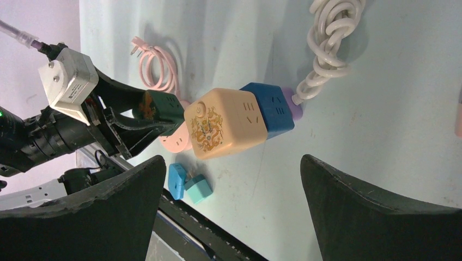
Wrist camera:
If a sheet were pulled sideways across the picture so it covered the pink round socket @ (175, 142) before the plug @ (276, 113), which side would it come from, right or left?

left

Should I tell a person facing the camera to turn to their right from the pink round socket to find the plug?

no

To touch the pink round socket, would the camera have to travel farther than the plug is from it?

yes

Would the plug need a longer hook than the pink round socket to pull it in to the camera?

no

